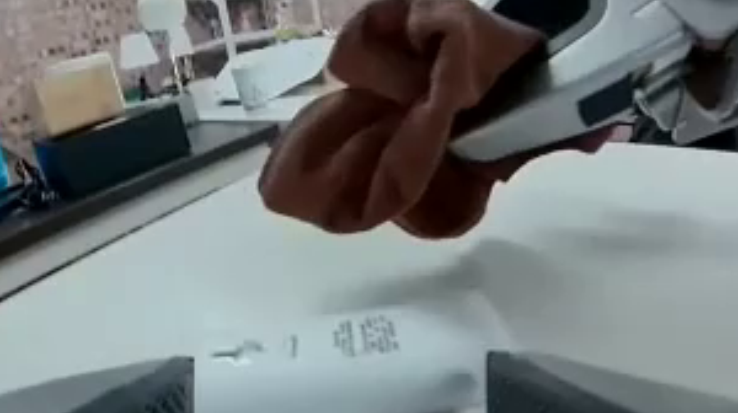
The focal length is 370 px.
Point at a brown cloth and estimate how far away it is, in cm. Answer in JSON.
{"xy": [362, 158], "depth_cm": 15.0}
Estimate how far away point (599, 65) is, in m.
0.108
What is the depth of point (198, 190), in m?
0.571
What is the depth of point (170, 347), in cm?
16.8
